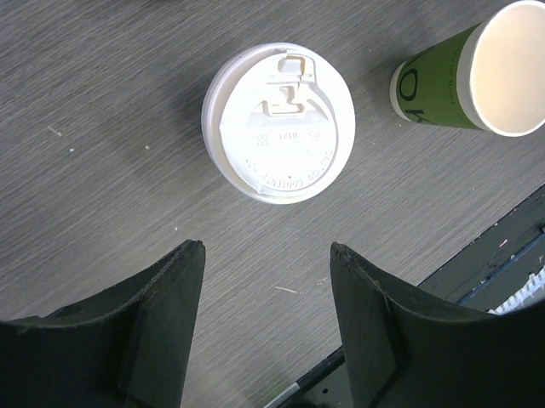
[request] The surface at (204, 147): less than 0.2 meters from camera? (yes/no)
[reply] no
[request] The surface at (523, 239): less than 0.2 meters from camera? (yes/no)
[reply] no
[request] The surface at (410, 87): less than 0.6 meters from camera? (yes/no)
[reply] yes
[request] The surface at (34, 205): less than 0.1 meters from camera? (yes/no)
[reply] no
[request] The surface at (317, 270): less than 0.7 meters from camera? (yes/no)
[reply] yes
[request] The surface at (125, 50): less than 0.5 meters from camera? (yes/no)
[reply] yes
